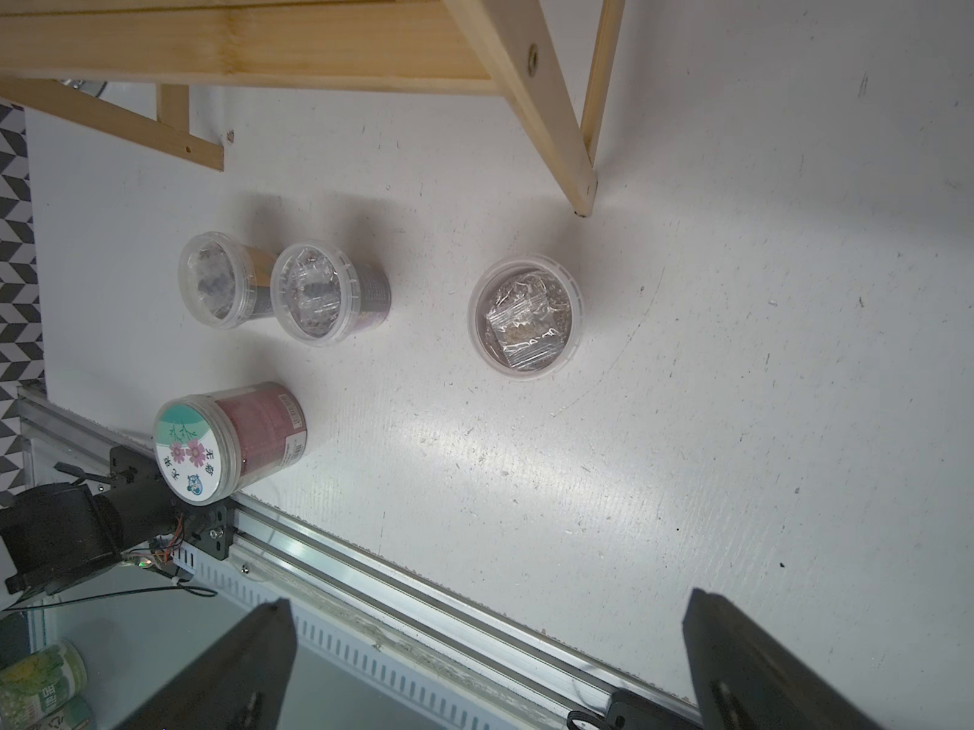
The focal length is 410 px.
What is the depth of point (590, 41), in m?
0.255
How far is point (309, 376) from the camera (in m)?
0.375
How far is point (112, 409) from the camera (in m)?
0.481
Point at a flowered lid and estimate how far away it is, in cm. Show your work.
Position in the image: (185, 439)
Endpoints: (181, 404), (194, 503)
Size in the image = sqrt((194 - 181)^2 + (503 - 404)^2) = 100 px
Physical size: about 7.5 cm
Depth = focal length * physical size / size in the image = 410 * 7.5 / 100 = 30.8 cm
